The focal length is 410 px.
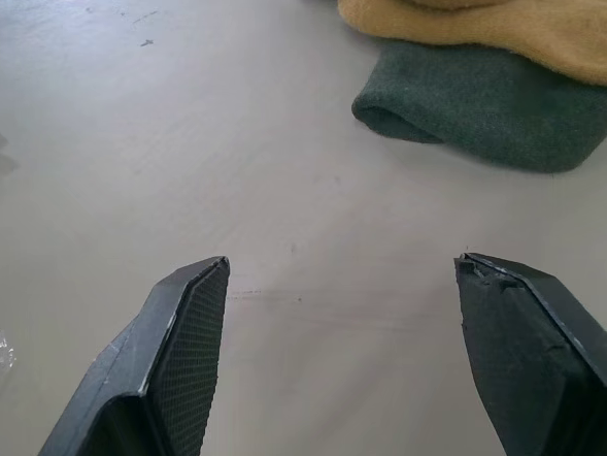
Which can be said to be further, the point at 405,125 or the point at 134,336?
the point at 405,125

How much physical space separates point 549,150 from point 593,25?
0.070m

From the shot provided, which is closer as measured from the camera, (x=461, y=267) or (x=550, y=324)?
(x=550, y=324)

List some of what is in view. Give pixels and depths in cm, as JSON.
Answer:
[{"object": "dark green sock", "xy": [496, 99], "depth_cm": 18.5}, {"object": "mustard yellow sock", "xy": [496, 19], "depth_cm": 19.7}]

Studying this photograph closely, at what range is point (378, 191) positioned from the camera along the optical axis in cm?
18.4

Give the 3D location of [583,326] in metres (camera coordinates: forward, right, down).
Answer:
(0.062, 0.043, 0.015)

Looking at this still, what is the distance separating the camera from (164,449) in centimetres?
6.1

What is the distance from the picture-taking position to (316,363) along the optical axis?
0.132 metres

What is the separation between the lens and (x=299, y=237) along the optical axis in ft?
0.560

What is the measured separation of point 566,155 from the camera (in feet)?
0.552

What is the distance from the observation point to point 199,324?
7.7 centimetres

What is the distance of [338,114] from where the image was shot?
21.7cm

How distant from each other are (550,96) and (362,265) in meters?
0.118

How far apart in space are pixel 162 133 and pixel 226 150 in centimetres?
4.0

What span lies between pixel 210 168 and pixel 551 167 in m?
0.154

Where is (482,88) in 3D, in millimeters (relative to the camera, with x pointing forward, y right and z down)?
(190, 84, -66)

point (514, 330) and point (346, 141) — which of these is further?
point (346, 141)

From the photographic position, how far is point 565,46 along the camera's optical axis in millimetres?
182
